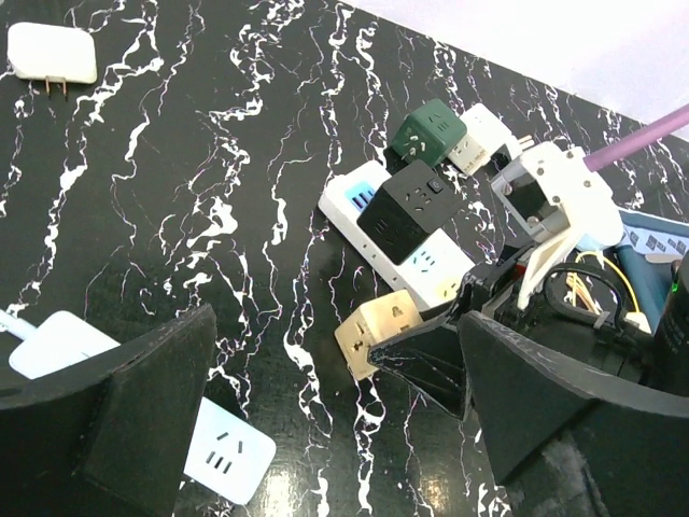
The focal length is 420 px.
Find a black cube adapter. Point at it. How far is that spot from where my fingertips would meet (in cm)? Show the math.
Where the fingertips would meet: at (340, 317), depth ≈ 14.9 cm
Black cube adapter: at (412, 204), depth ≈ 34.7 cm
Forward = object depth - fingertip depth = 34.7 - 14.9 = 19.8 cm
Right of the fingertips ≈ 5.7 cm
Down from the fingertips ≈ -6.7 cm
Distance = √(forward² + right² + down²) = √(19.8² + 5.7² + (-6.7)²) = 21.7 cm
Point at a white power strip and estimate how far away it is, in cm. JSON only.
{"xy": [432, 274], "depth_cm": 39.7}
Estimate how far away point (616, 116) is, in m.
0.760
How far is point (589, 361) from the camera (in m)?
0.202
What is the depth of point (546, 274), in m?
0.216
